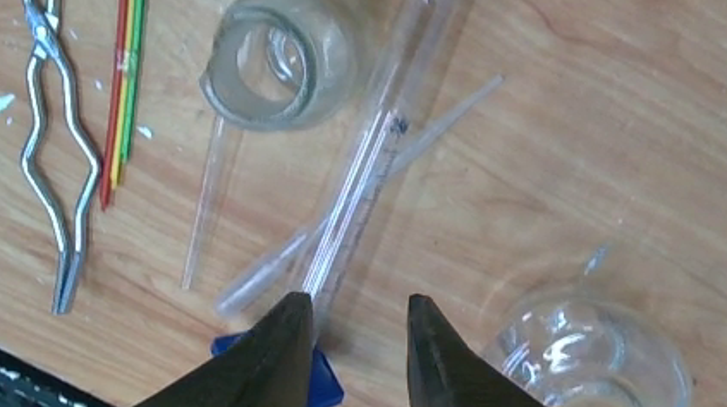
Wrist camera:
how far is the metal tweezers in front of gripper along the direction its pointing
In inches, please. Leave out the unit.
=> 5.8
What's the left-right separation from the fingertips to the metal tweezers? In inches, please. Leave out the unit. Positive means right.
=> -5.1
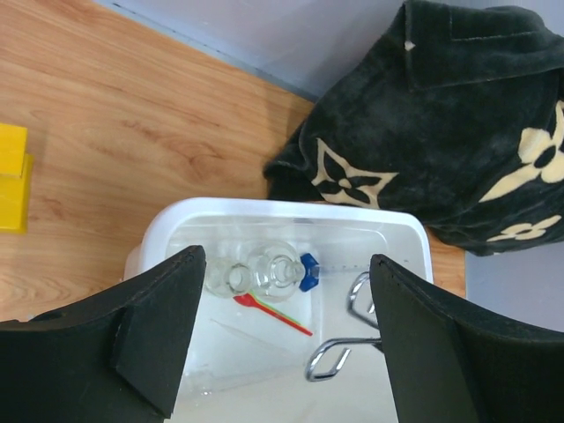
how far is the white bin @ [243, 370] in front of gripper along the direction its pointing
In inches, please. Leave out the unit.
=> 1.9
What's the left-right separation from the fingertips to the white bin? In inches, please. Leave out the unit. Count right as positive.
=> -2.3
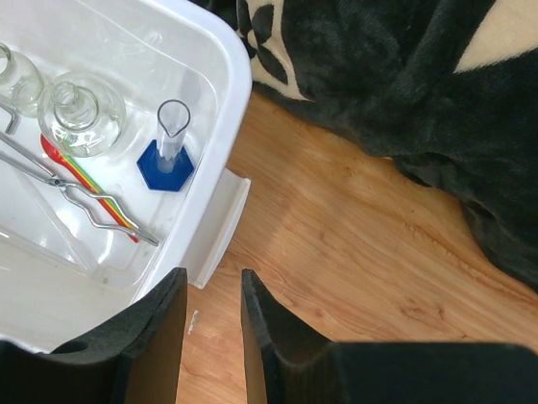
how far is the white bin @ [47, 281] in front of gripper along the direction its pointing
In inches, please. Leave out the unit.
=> 4.2
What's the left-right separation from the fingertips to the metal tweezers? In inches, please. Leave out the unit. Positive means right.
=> -6.8
